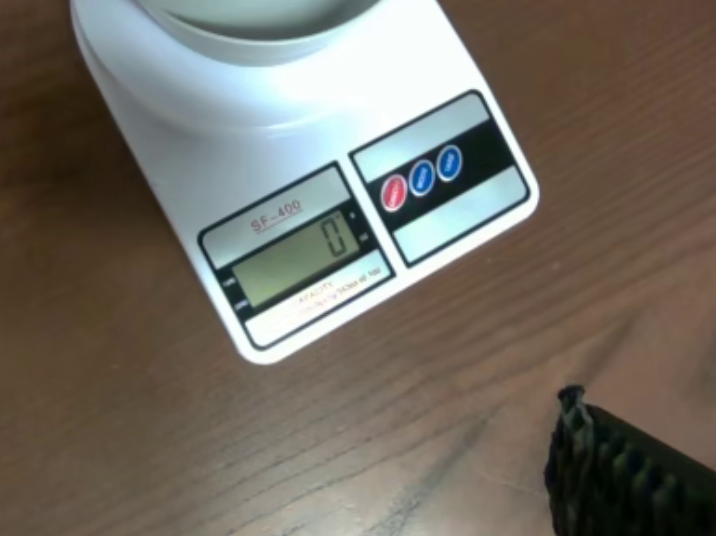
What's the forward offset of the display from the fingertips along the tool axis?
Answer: 0.154 m.
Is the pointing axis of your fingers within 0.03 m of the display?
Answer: No
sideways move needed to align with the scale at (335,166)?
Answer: Something like 0.027 m to the right.
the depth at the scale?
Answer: The camera is 0.257 m from the scale.
